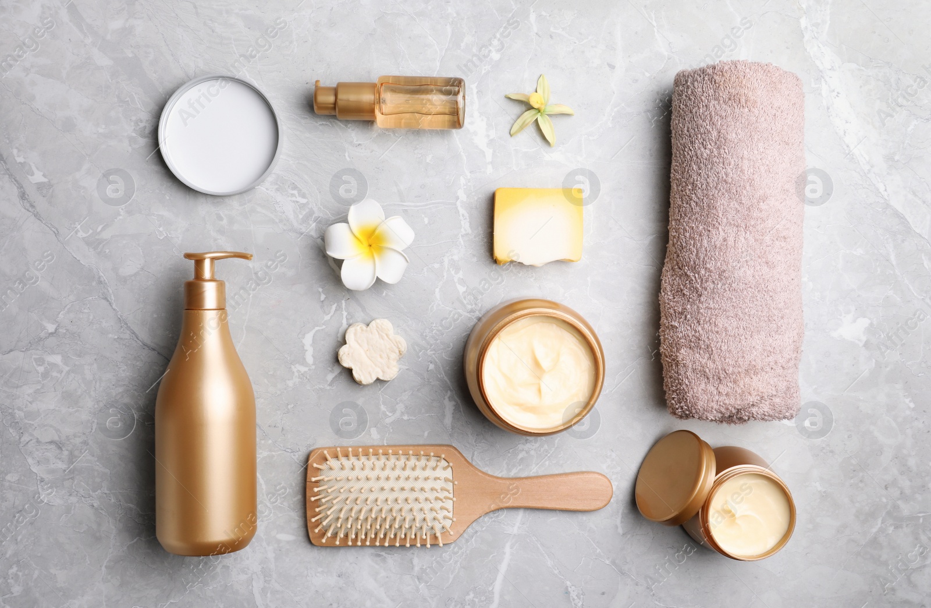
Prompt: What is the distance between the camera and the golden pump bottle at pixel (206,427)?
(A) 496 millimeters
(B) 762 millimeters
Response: A

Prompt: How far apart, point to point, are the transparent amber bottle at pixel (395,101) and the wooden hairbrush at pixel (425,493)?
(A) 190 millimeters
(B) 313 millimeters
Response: B

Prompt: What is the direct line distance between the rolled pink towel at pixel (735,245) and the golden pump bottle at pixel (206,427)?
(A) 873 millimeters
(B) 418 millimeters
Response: B

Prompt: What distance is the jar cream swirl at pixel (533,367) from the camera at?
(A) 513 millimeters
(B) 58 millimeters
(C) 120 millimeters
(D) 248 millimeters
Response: A

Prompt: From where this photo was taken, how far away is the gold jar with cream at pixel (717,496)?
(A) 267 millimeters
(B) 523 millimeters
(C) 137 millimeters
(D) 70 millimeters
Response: B

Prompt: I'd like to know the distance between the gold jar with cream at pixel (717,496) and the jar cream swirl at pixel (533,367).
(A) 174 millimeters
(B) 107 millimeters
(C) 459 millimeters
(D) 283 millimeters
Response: A

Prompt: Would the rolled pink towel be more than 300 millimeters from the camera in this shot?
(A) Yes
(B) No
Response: A

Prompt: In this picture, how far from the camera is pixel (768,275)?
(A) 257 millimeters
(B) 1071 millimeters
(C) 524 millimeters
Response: C

